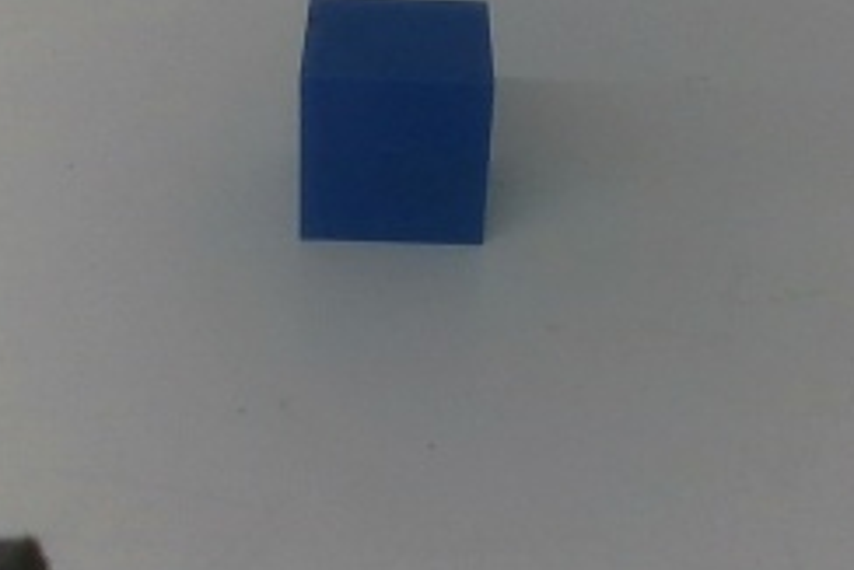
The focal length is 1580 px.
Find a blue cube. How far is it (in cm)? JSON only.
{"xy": [400, 68], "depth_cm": 41.4}
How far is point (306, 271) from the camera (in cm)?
42.6
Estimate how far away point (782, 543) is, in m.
0.346
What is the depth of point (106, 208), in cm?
44.4
